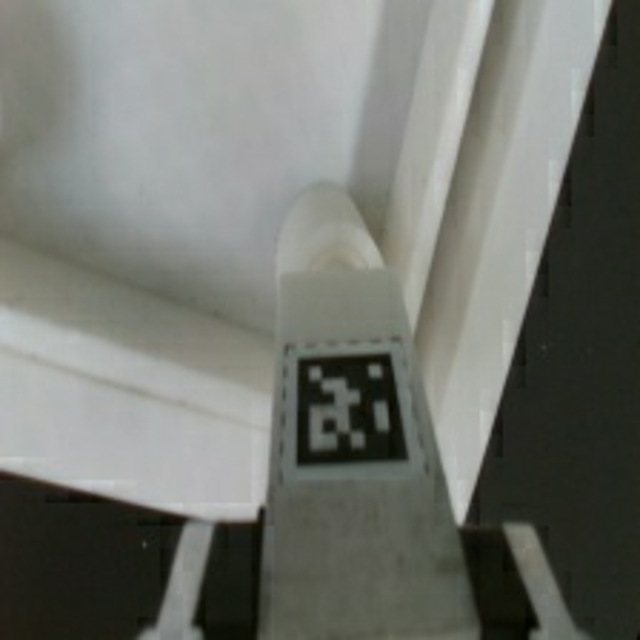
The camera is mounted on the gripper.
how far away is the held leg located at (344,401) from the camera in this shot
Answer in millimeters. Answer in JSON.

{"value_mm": 86}

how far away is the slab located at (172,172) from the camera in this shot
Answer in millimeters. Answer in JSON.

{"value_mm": 140}

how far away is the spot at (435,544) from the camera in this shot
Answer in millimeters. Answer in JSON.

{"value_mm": 64}

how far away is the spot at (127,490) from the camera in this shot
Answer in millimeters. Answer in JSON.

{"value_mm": 131}

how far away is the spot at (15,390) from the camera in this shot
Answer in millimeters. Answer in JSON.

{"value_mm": 118}

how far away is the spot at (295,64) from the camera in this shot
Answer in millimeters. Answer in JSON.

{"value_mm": 140}

